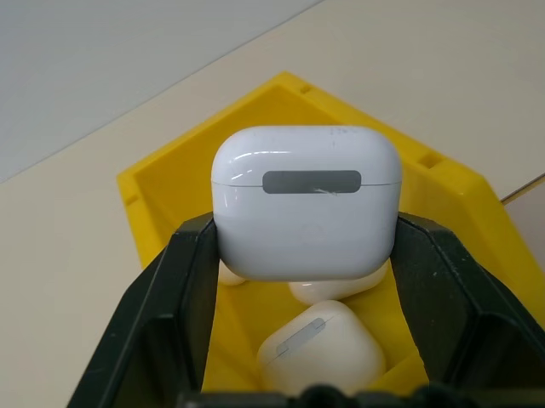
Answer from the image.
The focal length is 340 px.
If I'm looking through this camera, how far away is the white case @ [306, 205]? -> As far as I can tell, the white case @ [306, 205] is 3.3 inches from the camera.
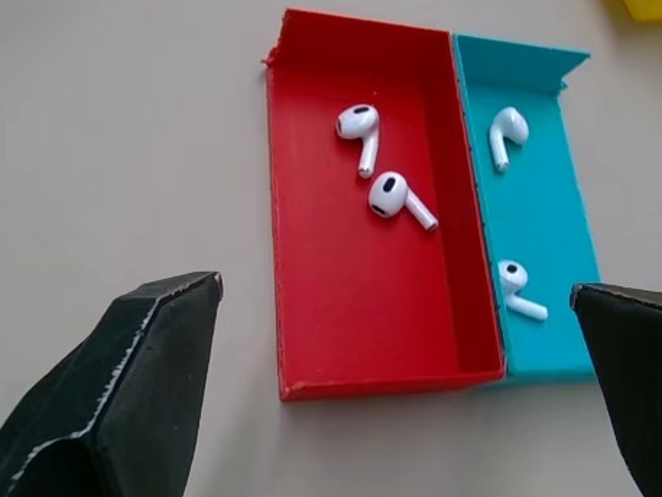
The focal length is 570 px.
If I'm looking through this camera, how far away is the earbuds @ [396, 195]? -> As far as I can tell, the earbuds @ [396, 195] are 8.8 inches from the camera.
